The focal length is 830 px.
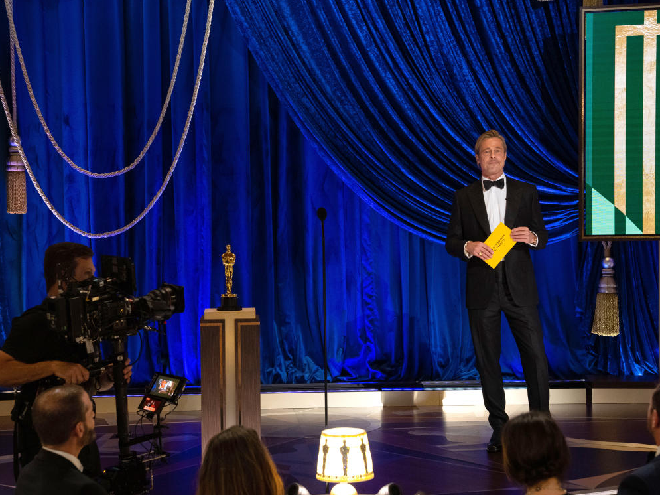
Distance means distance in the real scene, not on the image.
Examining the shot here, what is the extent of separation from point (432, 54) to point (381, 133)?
2.00 ft

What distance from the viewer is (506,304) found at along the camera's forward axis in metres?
4.19

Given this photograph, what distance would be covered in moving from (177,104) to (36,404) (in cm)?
367

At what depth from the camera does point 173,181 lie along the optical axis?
570 centimetres

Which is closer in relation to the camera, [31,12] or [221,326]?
[221,326]

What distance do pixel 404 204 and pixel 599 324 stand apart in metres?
1.48

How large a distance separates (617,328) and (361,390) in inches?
66.9

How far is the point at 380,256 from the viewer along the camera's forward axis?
5783mm

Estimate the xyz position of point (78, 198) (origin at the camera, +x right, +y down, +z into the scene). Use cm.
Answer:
(-171, -33, 565)

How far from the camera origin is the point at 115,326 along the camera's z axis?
297cm

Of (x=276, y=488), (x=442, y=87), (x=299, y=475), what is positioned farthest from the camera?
(x=442, y=87)

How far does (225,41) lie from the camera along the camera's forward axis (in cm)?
575

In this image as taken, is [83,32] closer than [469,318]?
No

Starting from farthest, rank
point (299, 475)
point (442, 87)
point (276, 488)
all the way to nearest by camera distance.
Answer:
point (442, 87) → point (299, 475) → point (276, 488)

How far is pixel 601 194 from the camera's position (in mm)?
5124

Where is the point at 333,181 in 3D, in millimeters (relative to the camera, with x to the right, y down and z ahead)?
(27, -459, 5805)

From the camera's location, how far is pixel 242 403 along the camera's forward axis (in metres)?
4.01

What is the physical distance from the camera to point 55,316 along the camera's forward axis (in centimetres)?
269

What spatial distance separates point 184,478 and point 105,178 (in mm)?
2552

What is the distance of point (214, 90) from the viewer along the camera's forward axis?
5734 mm

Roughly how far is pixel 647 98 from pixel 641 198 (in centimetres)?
60

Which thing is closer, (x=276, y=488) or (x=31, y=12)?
(x=276, y=488)

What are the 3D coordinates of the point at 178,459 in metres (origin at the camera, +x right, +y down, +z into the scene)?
(-0.76, 1.06, 4.15)
